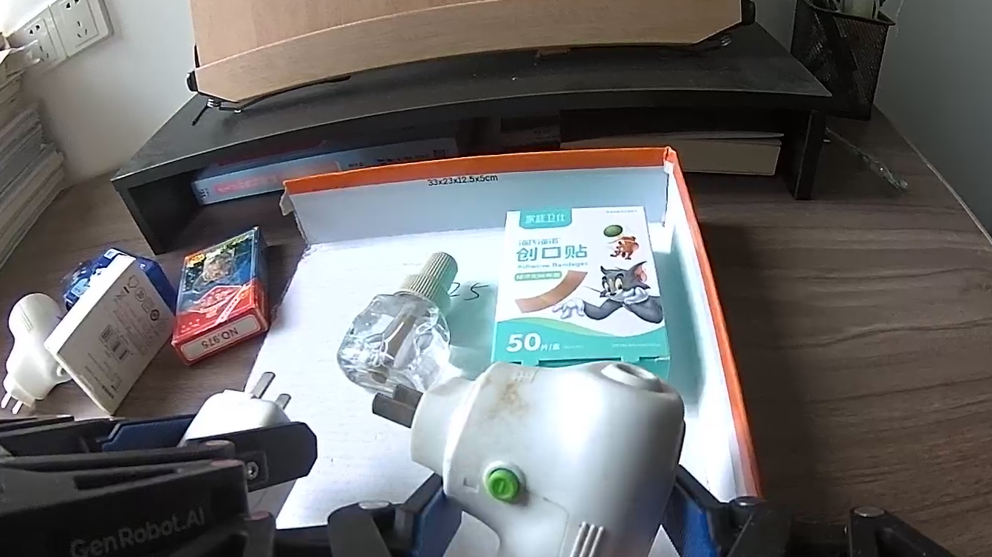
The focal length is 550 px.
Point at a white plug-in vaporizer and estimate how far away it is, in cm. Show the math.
Position in the image: (553, 442)
Edge pixels: (446, 494), (669, 494)
Size in pixels = 669 − 446 = 223 px
Actual size ≈ 4.8 cm
Distance = focal length × actual size ÷ size in pixels = 550 × 4.8 ÷ 223 = 11.8 cm
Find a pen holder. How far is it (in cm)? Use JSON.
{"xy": [840, 36], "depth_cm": 35.4}
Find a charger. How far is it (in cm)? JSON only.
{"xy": [238, 415], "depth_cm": 16.1}
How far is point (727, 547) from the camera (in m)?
0.092
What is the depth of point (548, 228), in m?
0.261
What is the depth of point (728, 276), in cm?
28.3
